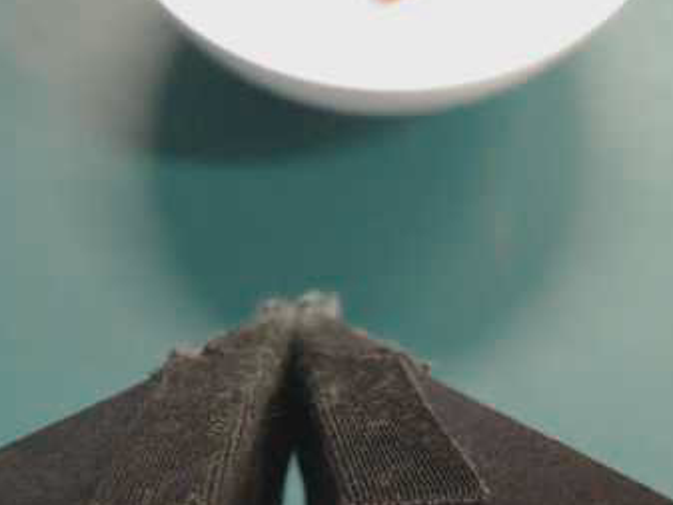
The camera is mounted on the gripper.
Determine whether the spot at pixel (636, 32) is located at a distance greater than 20 centimetres from the camera. Reply YES or NO.
YES
Find the depth of the spot at pixel (332, 16). A rough figure will do.
Close to 41 centimetres.
So how far away from us is the spot at pixel (444, 292) in this picture? A rough figure will do.
That's 37 centimetres.
So how far away from us is the spot at pixel (120, 332) in this picture? A rough figure will do.
Approximately 37 centimetres.
If I'm looking through this camera, how far away is the spot at pixel (246, 286)? A rough figure will do.
It's roughly 37 centimetres from the lens.
Tell me the distance from the camera to the spot at pixel (112, 76). A rough figure will do.
It's 41 centimetres away.
The spot at pixel (610, 378) is how far from the camera? A rough figure will do.
Looks like 36 centimetres.
